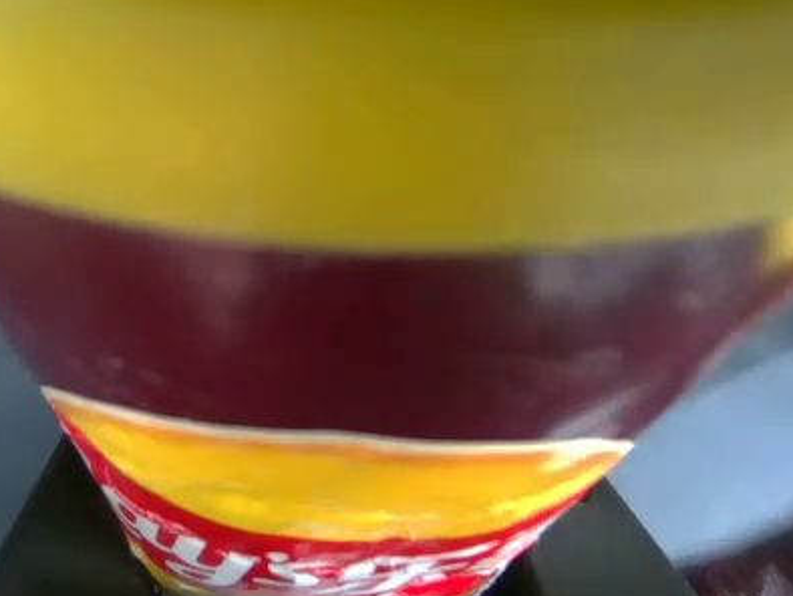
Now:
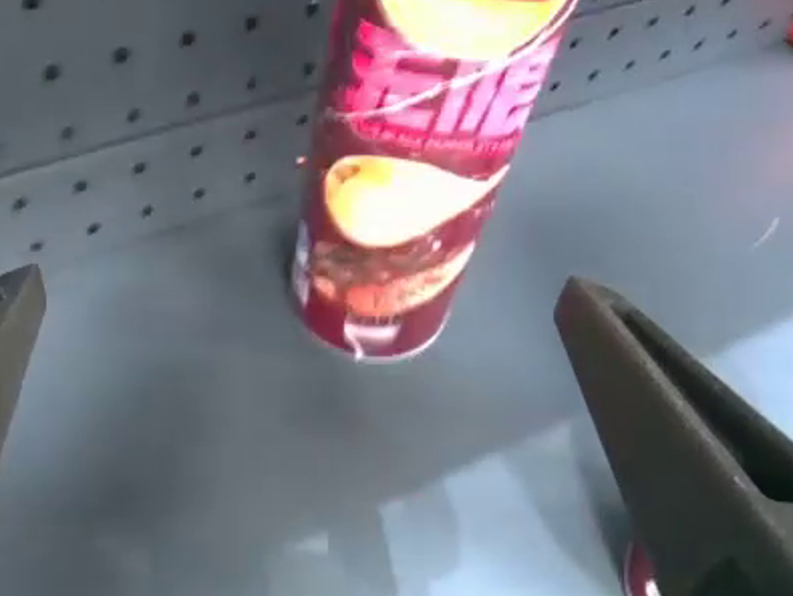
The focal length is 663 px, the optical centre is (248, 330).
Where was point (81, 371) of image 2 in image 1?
[16, 459]
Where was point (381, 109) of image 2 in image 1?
moved
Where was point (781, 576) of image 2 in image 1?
on the gripper
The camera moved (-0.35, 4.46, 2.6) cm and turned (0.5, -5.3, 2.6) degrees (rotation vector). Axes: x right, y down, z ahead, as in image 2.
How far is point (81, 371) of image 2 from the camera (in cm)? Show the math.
Match in image 1: (16, 459)
Lens distortion: small
Corrected for the turn = (16, 459) rotated by (-0.5, 5.3, -2.6) degrees = (88, 470)
Disparity in y = 470 - 371 = 99 px
Pixels from centre = 470 - 330 = 140 px
Depth = (focal length * move down - pixels from centre * move ahead) / disparity = (663 * 4.46 - 140 * 2.6) / 99 = (2956.98 - 364) / 99 = 2592.98 / 99 = 26.2 cm
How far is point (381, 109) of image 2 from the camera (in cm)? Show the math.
Match in image 1: it moved, so can't triangulate
Estimated depth ≈ 17.3 cm
